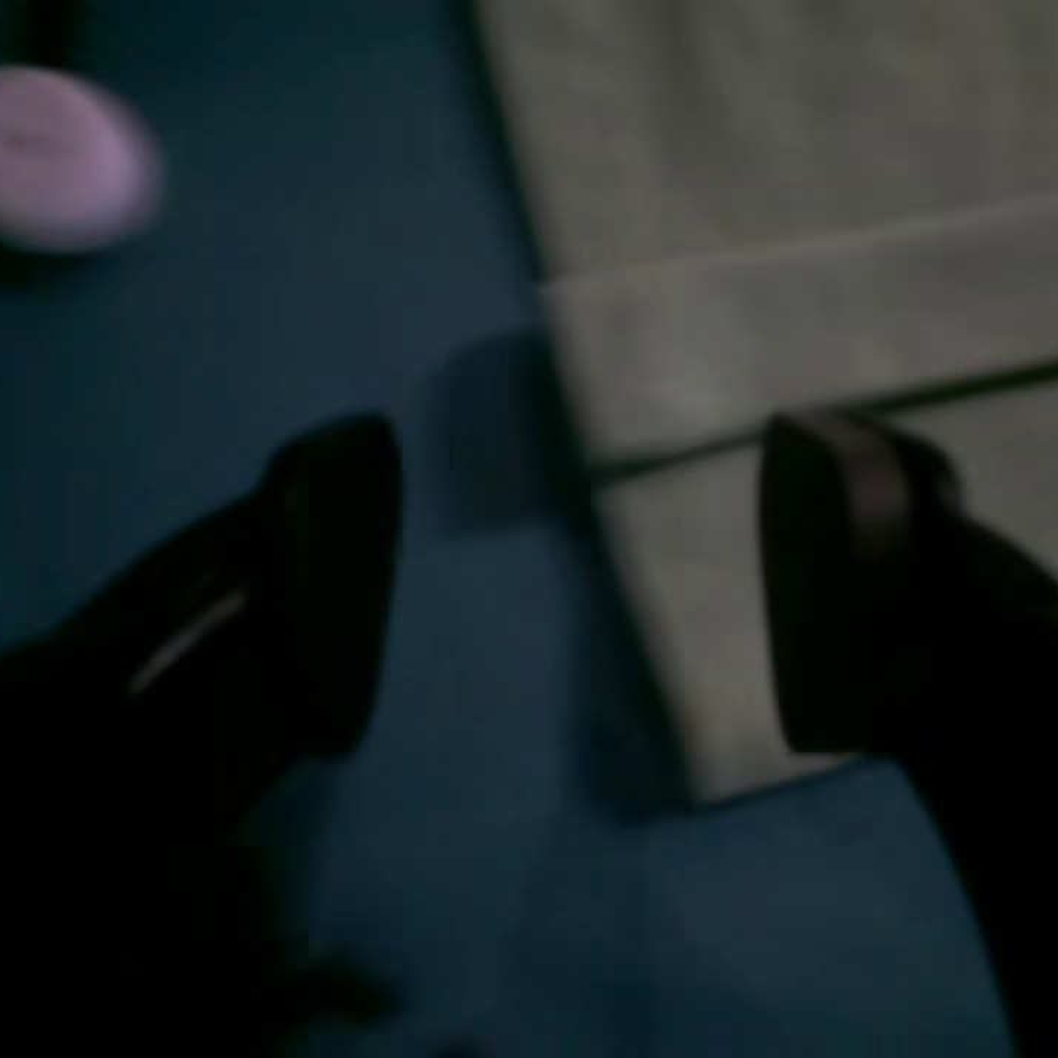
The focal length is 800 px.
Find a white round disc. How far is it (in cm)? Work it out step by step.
Pixel: (38, 159)
Endpoints: (30, 251), (56, 71)
Size in the image = √((56 − 30)² + (251 − 71)²) = 182 px
True size ≈ 3.6 cm
Depth = focal length × true size ÷ size in the image = 800 × 3.6 ÷ 182 = 15.8 cm
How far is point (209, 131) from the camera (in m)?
0.177
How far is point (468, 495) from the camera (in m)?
0.174
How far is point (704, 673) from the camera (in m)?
0.173
